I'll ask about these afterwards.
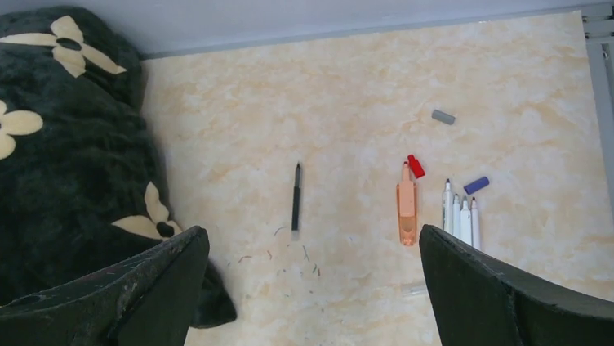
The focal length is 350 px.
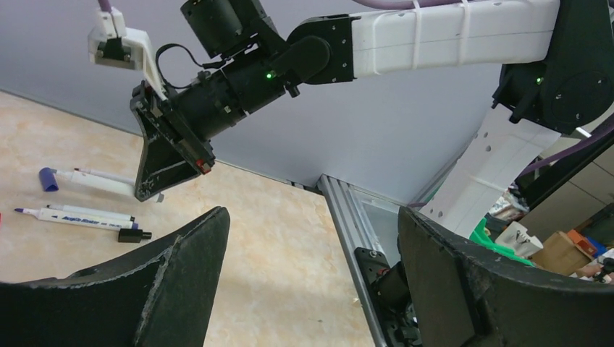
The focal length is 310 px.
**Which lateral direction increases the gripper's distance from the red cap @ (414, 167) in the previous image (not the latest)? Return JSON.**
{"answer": "left"}

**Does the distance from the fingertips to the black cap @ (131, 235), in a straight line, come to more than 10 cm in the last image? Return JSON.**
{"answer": true}

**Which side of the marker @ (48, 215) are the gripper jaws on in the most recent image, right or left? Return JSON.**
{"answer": "right"}

